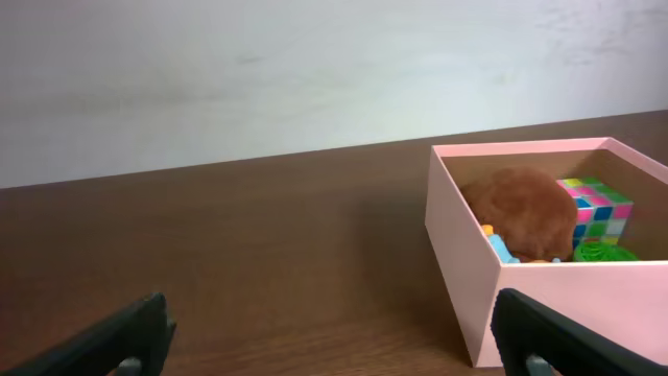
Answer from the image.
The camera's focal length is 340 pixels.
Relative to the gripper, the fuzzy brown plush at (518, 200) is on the right.
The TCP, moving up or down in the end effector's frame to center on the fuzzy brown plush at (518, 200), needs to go 7.5 cm down.
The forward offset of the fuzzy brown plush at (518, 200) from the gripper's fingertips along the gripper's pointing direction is 20.7 cm.
